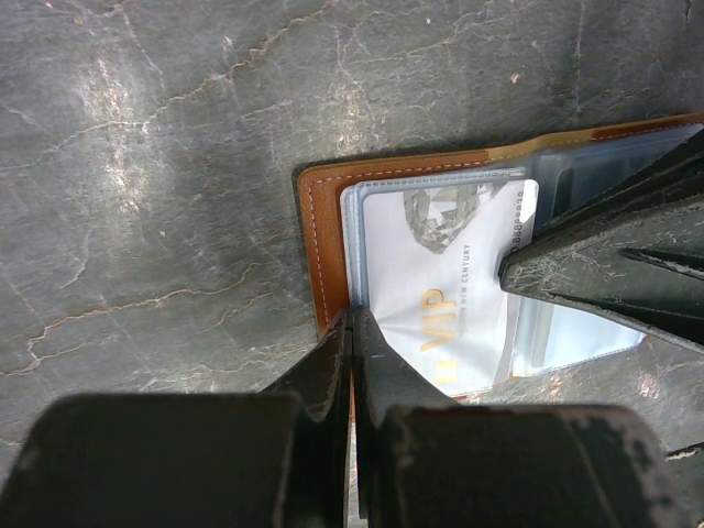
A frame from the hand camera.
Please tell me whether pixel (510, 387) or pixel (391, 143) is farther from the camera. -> Pixel (510, 387).
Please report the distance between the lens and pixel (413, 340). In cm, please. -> Roughly 15.7 cm.
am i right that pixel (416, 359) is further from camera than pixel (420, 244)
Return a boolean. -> True
